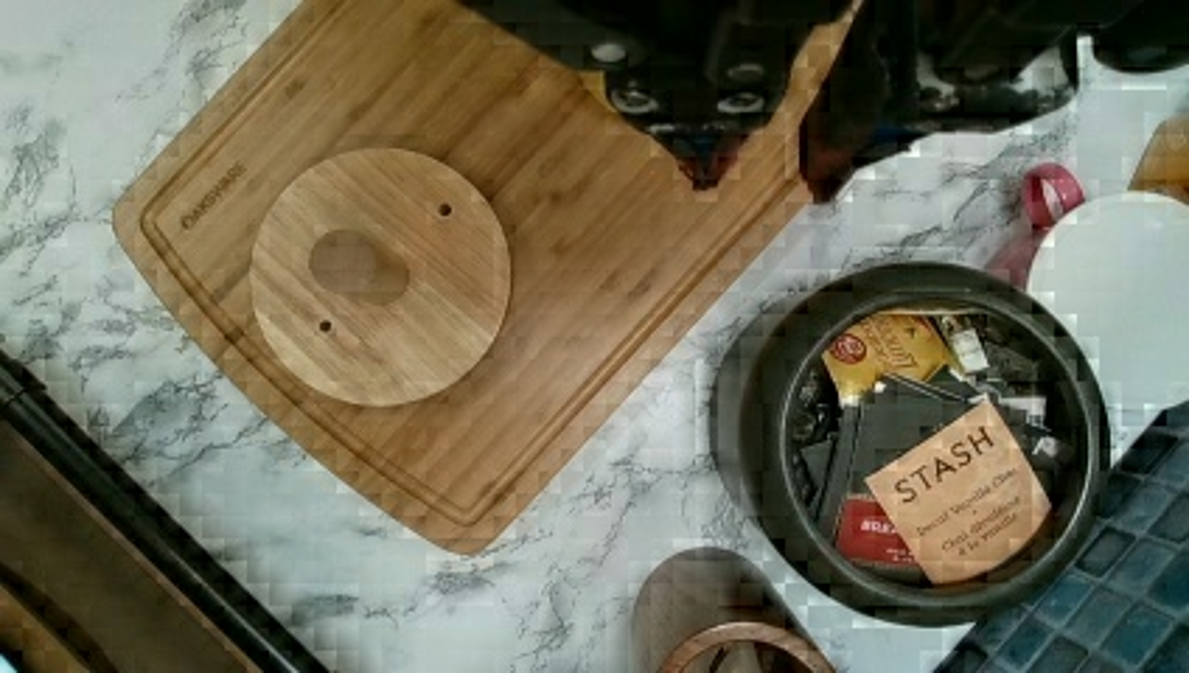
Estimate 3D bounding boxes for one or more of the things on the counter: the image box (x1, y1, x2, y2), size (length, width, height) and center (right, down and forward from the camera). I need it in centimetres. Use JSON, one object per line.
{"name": "black round canister", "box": [709, 264, 1108, 625], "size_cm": [16.0, 15.5, 13.8], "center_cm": [14.5, 4.7, 44.3]}

